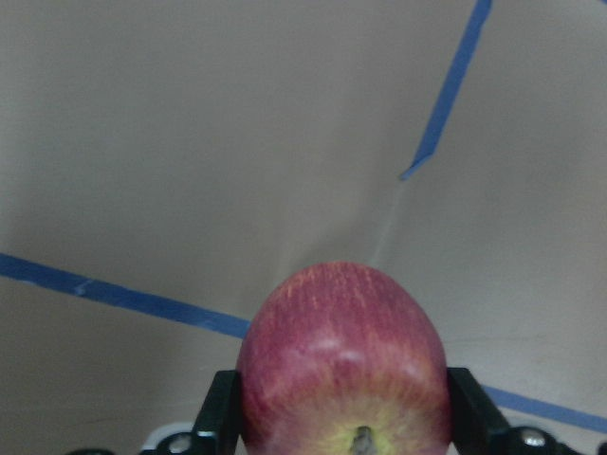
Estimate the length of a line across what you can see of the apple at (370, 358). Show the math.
Physical size ≈ 6.9 cm
Opposite edges: (238, 358), (444, 358)
Apparent size = 444 − 238 = 206 px
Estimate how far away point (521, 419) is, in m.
0.27
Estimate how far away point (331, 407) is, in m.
0.13
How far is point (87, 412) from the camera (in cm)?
21.3
